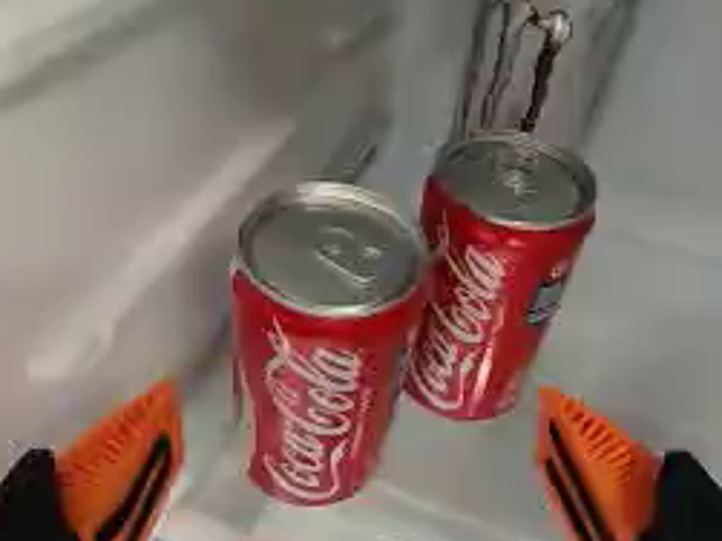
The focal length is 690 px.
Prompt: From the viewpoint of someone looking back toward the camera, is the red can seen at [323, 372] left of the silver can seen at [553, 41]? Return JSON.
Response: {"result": "no"}

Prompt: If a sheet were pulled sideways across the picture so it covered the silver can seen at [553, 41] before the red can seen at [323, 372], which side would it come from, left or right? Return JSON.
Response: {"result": "right"}

